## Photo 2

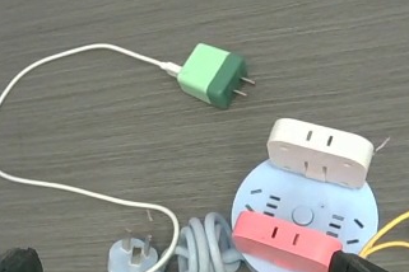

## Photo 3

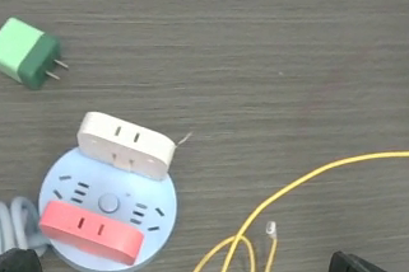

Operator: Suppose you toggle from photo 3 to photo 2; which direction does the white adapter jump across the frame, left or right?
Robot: Right.
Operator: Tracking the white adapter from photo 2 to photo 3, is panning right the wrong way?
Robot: Yes.
